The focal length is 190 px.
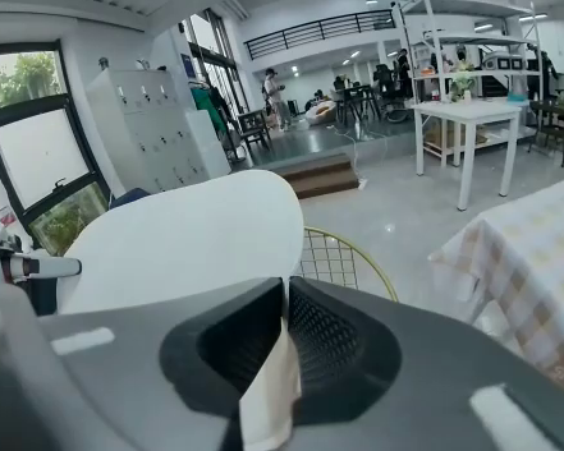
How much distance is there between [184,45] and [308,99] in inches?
134.08

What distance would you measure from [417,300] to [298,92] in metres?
5.407

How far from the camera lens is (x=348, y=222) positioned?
5.107 feet

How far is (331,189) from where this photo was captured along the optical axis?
1.996m

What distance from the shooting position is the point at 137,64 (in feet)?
3.941

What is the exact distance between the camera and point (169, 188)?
1.708 metres

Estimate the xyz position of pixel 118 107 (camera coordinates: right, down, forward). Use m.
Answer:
(-1.360, -0.881, 1.119)

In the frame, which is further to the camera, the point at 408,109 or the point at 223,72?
the point at 223,72

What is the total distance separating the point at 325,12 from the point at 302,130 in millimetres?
3486

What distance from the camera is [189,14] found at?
144.9 centimetres

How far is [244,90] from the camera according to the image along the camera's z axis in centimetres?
445.2

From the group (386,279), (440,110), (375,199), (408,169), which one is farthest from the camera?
(408,169)

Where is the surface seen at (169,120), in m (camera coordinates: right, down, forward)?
(-1.200, -1.046, 1.675)

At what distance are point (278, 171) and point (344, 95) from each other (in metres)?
2.131

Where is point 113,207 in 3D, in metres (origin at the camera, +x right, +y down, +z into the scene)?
(-1.227, -0.075, 1.167)

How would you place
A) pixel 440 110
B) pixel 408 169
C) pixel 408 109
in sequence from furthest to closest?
pixel 408 109
pixel 408 169
pixel 440 110

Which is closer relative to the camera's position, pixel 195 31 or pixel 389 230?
pixel 389 230

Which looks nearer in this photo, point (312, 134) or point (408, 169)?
point (408, 169)

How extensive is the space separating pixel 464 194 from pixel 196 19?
6114 mm

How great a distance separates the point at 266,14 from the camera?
3.247 m

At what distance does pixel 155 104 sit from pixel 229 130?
1764 mm

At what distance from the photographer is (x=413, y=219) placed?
133.5cm

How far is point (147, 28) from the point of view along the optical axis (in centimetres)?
146.1
